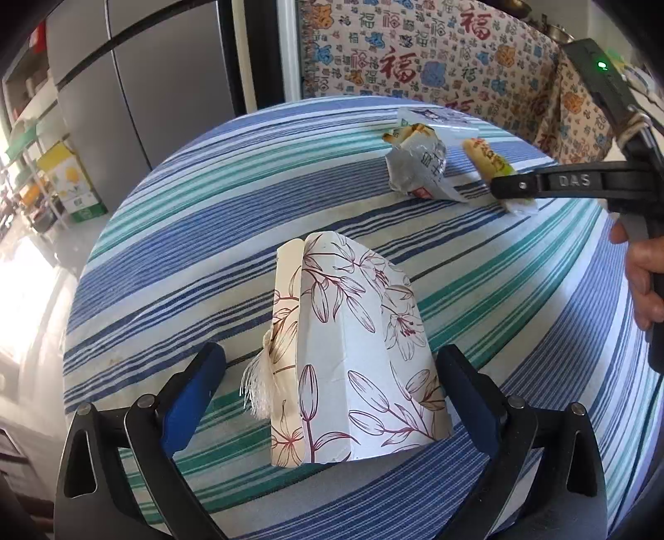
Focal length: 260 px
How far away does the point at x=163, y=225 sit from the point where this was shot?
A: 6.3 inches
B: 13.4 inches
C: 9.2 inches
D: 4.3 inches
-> A
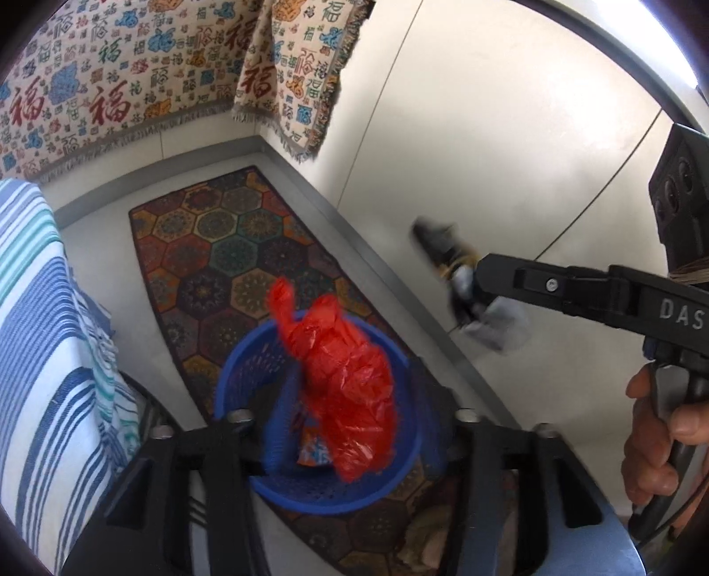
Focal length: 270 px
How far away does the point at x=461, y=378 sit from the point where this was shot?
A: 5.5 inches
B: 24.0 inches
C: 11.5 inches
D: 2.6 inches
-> B
